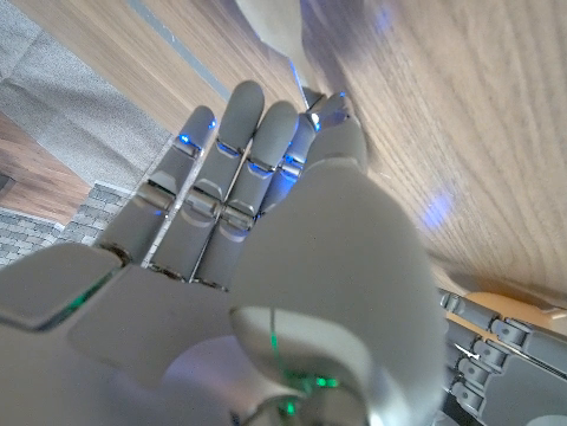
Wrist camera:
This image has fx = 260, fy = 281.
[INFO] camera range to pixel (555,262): 8.1in.
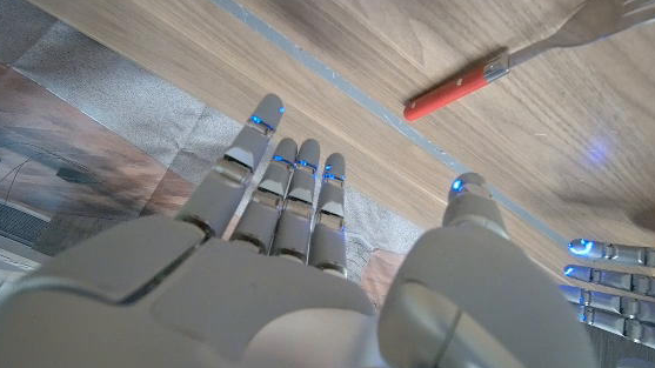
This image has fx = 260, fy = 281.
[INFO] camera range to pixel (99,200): 16.6in.
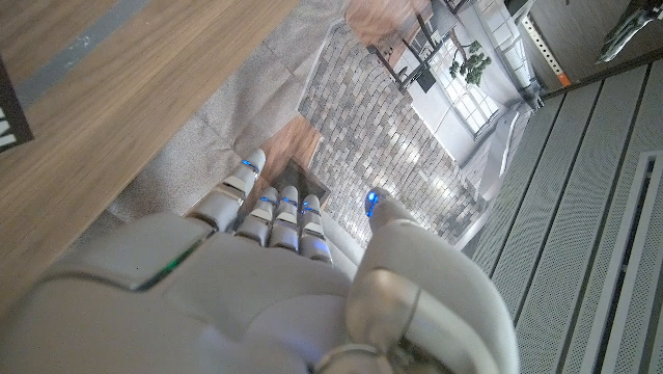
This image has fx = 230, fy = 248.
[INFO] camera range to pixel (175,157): 17.1in.
